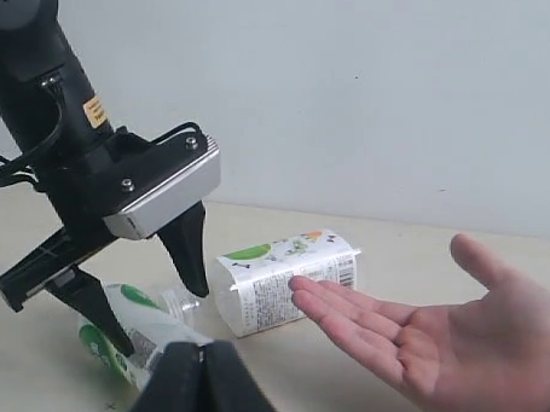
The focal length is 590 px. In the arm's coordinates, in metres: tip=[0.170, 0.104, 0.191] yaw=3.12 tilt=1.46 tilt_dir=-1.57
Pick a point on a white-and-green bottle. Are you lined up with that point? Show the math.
White-and-green bottle: pixel (156, 328)
Where the gripper would land if it went straight down: below the image
Error right in the image ~ -0.051 m
Error up in the image ~ 0.257 m
Image right, in the arm's axes = (cos(yaw), sin(yaw)) = (cos(3.12), sin(3.12)) = (-1.000, 0.022)
Image up, in the arm's axes = (-sin(yaw), cos(yaw)) = (-0.022, -1.000)
Move = error right * image right + error up * image up = -0.051 * (-1.000, 0.022) + 0.257 * (-0.022, -1.000) = (0.045, -0.258) m
Target = tip + move = (0.170, 0.104) + (0.045, -0.258) = (0.215, -0.154) m
Length of the move = sqrt(0.045**2 + (-0.258)**2) = 0.262 m
Lined up (within 0.02 m)? 0.262 >= 0.02, so no
